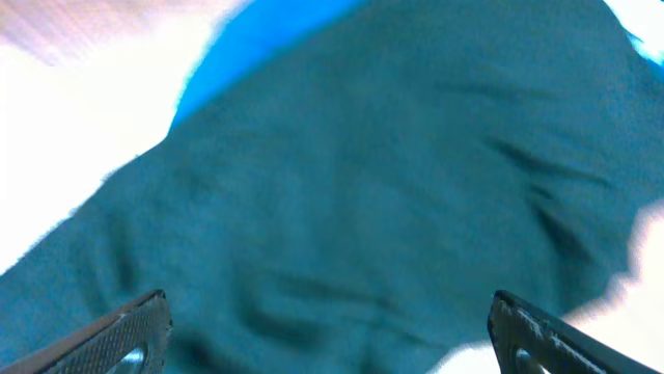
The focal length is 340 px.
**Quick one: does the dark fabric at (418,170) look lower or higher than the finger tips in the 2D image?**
higher

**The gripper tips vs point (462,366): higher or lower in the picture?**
higher

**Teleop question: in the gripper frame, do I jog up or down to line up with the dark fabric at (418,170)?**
down

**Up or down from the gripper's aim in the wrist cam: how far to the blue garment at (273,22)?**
7.3 cm up

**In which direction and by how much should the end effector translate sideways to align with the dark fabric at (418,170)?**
6.4 cm right

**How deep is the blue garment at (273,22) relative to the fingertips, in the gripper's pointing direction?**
around 20.8 cm

